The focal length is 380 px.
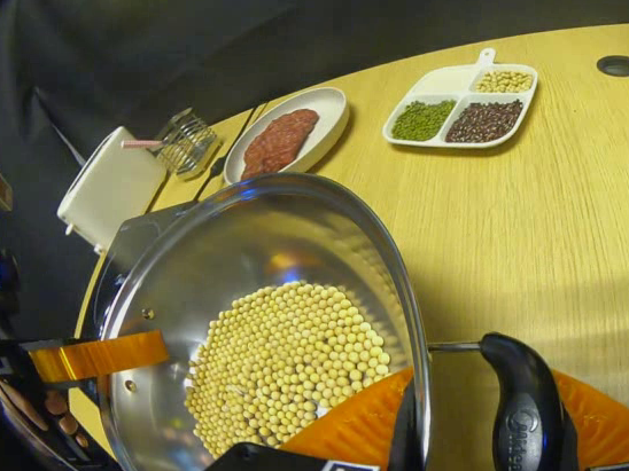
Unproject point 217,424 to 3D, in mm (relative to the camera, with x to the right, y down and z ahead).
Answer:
(-93, 156, 245)

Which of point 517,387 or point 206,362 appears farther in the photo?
point 206,362

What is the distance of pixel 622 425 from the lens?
2.55 inches

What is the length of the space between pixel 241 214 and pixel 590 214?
25.5 cm

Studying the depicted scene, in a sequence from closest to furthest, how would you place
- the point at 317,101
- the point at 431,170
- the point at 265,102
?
the point at 431,170 → the point at 317,101 → the point at 265,102

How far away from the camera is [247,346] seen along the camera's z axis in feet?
0.889

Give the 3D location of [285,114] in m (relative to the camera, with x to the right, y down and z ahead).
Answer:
(-0.061, -0.217, 0.578)

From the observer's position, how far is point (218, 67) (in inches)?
26.88

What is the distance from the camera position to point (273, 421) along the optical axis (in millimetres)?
218

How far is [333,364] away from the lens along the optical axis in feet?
0.708

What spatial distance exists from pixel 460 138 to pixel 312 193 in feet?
0.637

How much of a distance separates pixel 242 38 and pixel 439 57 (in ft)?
1.240

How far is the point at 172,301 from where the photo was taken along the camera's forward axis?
0.297 m

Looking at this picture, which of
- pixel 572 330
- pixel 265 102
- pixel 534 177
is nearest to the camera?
pixel 572 330

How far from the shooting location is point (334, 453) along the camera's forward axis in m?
0.088

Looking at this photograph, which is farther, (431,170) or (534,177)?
(431,170)

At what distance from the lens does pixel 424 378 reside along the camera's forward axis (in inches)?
4.29

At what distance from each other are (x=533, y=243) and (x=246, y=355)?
0.235 m

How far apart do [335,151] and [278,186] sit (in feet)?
0.805

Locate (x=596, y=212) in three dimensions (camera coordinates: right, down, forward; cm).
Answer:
(19.9, -1.8, 20.6)

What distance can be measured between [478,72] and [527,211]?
0.240 metres

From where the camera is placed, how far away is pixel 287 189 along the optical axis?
22.5 cm
